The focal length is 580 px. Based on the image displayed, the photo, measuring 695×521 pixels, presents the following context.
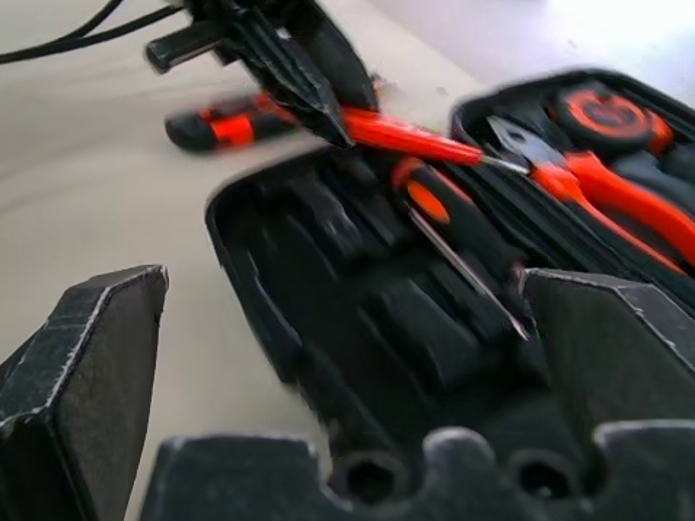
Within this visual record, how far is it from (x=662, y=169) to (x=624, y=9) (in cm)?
21.0

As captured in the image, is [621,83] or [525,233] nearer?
[525,233]

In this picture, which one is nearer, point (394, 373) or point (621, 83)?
point (394, 373)

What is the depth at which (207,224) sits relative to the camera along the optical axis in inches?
10.11

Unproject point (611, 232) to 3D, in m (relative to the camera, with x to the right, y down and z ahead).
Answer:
(0.115, -0.012, 0.259)

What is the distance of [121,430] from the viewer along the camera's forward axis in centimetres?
7.3

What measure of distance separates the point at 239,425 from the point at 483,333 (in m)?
0.099

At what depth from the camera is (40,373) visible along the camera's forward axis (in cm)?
6.0

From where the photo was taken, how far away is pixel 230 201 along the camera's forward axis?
27.3 cm

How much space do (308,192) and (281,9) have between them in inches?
3.61

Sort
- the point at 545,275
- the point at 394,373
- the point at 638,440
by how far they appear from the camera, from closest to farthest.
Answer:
the point at 638,440 < the point at 545,275 < the point at 394,373

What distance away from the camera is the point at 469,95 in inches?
13.86

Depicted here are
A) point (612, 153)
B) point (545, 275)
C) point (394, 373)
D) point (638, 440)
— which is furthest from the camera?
point (612, 153)

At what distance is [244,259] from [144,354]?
0.538 ft

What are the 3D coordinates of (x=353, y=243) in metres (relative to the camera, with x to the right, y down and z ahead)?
(0.002, -0.007, 0.257)

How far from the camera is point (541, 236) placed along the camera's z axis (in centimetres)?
26.3

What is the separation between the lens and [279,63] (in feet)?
0.817

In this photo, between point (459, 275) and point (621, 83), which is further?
point (621, 83)

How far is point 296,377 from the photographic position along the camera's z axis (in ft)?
0.689

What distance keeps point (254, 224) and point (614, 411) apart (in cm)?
21.5

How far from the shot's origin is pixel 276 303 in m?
0.239

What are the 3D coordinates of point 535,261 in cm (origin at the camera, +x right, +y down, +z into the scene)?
(8.2, 0.0, 25.9)

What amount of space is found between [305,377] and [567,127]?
0.694ft
